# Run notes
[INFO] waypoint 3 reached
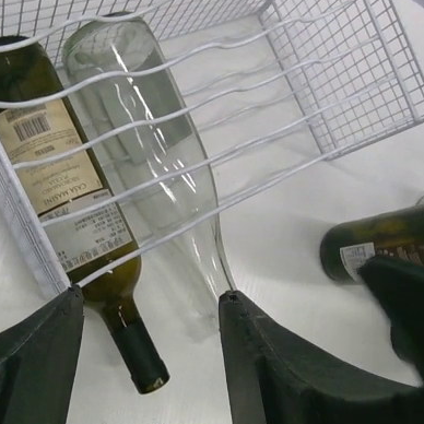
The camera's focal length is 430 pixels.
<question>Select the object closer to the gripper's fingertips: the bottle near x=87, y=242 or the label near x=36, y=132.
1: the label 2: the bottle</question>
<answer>2</answer>
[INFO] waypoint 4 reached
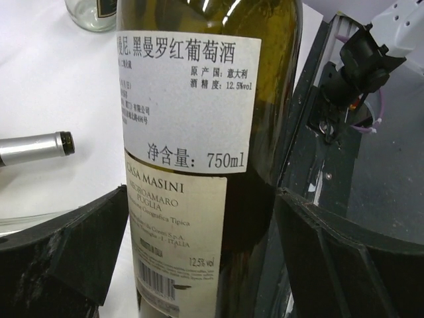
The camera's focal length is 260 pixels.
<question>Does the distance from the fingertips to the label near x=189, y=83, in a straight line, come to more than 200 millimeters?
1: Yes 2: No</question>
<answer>2</answer>
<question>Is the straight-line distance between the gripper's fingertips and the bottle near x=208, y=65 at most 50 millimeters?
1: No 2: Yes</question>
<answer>1</answer>
